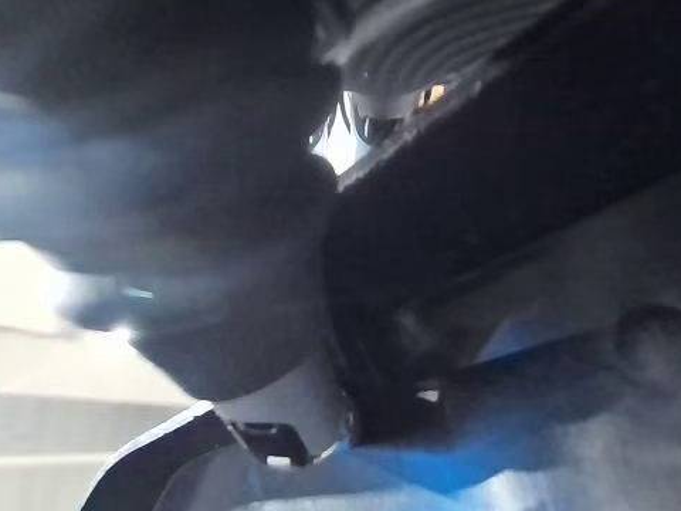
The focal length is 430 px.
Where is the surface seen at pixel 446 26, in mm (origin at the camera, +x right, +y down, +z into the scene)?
(17, -37, 74)

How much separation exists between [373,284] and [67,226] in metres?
0.056

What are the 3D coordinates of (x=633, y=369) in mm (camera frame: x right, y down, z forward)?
(50, 20, 72)

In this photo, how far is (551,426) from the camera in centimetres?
8.6

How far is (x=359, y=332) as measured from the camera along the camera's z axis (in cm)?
10.8

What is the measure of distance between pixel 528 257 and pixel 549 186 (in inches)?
0.91

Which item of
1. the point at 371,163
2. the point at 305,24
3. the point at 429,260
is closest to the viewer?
the point at 305,24

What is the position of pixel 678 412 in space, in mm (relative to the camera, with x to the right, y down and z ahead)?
(54, 25, 66)

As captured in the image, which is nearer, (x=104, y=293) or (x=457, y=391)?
(x=104, y=293)

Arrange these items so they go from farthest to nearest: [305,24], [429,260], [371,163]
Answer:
[429,260], [371,163], [305,24]

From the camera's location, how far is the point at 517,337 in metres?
0.090

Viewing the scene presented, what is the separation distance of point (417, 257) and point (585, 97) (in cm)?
3.9

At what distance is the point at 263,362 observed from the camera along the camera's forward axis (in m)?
0.081

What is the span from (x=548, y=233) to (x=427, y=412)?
0.183ft

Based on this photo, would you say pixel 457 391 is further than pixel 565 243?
Yes

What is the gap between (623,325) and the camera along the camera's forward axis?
0.073m

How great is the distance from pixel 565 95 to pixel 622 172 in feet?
0.053

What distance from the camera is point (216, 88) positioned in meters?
0.042

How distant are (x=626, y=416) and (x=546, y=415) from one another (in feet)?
0.054

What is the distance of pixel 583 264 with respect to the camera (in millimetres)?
79

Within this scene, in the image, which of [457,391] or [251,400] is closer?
[251,400]

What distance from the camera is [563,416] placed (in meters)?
0.084

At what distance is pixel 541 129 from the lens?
77mm
